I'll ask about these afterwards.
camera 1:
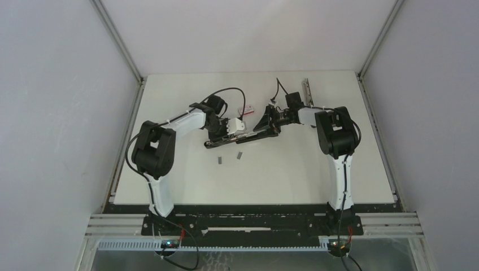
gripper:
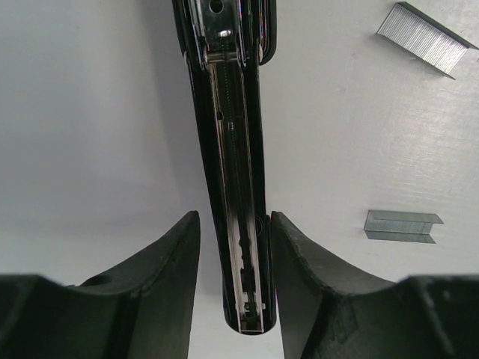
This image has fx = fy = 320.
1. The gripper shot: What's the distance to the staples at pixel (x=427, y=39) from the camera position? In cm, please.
From the lens, the staples at pixel (x=427, y=39) is about 12.3 cm away.
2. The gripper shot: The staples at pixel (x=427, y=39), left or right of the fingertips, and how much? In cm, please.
The off-center distance of the staples at pixel (x=427, y=39) from the gripper centerline is 7.5 cm to the right.
